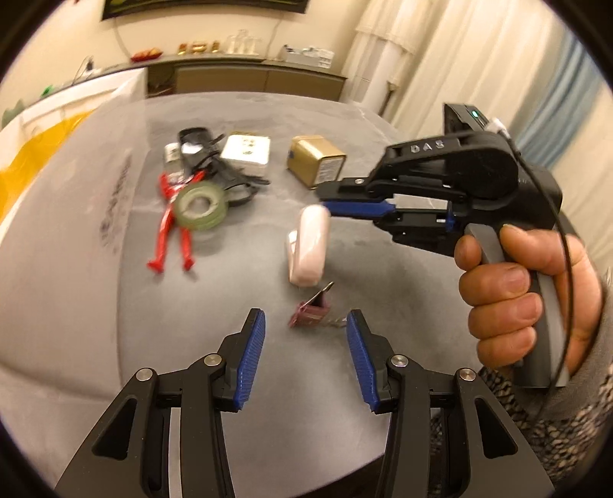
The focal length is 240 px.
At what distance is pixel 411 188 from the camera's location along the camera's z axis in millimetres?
133

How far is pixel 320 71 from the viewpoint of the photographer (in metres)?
1.265

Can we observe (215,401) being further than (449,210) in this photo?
No

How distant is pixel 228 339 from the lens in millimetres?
90

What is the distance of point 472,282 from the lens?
0.111 metres

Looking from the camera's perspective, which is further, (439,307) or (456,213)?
(439,307)

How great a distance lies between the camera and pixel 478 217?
0.121 m

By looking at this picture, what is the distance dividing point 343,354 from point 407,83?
6.545 feet

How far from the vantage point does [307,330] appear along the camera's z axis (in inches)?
6.71

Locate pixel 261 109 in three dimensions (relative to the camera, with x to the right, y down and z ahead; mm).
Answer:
(-86, -294, 411)

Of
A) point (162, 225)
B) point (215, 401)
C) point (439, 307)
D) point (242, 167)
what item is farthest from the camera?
point (242, 167)

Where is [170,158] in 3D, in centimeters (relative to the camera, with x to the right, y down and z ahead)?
(-16.1, -11.6, 23.7)

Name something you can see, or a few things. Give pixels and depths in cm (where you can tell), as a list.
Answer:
- tabletop (383, 291): 21.0 cm
- pink stapler (308, 244): 15.6 cm
- pink binder clip (311, 312): 15.0 cm
- cardboard box (57, 244)

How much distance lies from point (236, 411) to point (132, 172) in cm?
24.0

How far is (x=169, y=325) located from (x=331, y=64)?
6.796ft

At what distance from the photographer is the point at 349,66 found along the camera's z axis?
1.345 metres

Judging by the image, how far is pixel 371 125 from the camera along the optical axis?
20.30 inches

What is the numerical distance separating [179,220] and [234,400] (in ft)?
0.517
